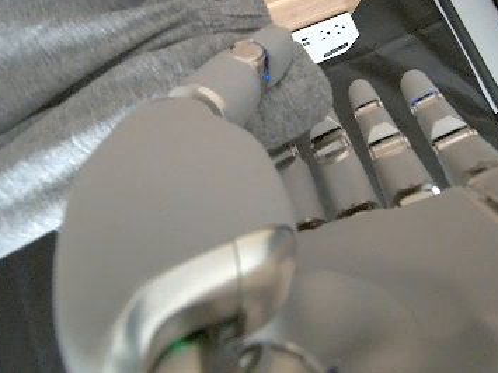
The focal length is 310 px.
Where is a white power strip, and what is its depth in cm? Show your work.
Position in the image: (328, 37)
Edges: (320, 21), (333, 55)
Apparent size = √((333 − 320)² + (55 − 21)²) = 36 px
Real size ≈ 6.0 cm
Distance = focal length × real size / apparent size = 310 × 6.0 / 36 = 51.7 cm
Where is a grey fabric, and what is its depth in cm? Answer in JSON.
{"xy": [10, 58], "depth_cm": 12.8}
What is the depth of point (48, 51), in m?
0.13
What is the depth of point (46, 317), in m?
0.46
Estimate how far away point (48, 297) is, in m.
0.47
